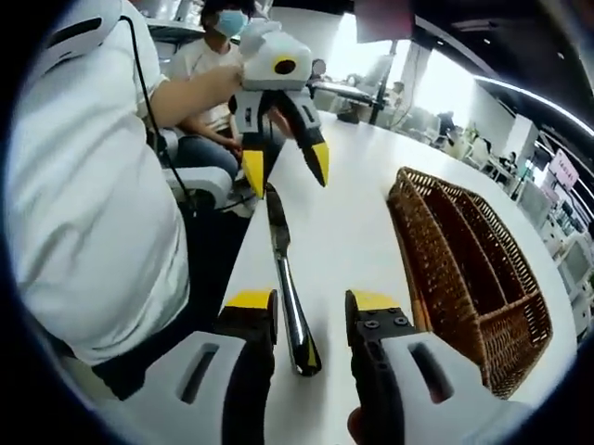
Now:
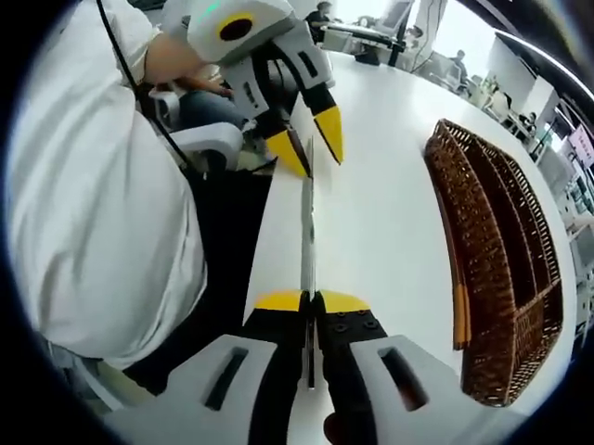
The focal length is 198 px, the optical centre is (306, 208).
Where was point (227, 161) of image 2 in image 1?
[216, 202]
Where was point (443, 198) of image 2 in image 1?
[401, 233]
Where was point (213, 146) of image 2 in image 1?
[205, 187]
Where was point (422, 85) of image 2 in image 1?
[398, 141]
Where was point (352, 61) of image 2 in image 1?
[334, 120]
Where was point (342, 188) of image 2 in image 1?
[309, 222]
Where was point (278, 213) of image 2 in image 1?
[255, 236]
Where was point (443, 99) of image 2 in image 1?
[417, 152]
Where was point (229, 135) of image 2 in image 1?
[220, 179]
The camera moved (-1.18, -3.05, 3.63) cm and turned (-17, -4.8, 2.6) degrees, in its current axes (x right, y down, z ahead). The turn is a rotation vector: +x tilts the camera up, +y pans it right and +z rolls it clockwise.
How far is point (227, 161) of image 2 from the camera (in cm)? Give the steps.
Match in image 1: (216, 202)
Lens distortion: too large to triangulate
Depth ≈ 35.3 cm
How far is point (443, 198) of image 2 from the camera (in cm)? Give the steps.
Match in image 1: (401, 233)
Lens distortion: too large to triangulate
Depth ≈ 18.0 cm
